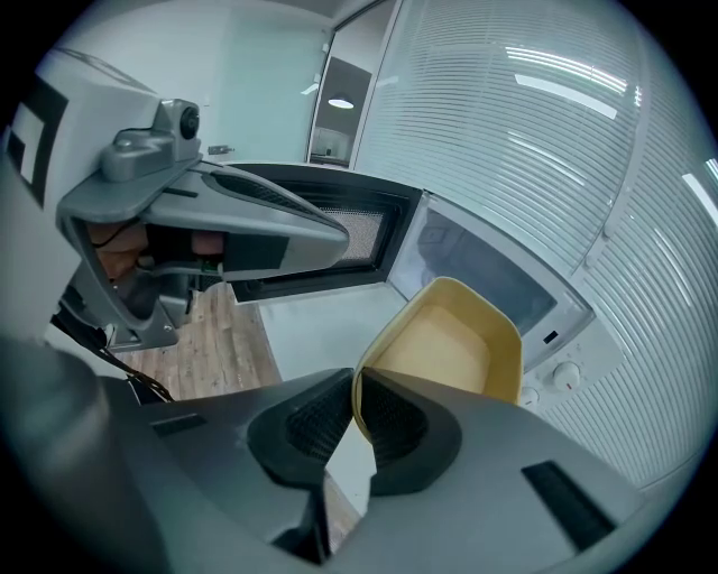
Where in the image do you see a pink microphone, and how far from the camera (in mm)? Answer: not in view
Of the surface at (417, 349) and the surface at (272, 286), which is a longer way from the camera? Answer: the surface at (272, 286)
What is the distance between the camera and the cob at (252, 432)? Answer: not in this picture
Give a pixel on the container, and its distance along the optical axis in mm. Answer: (449, 343), 159 mm
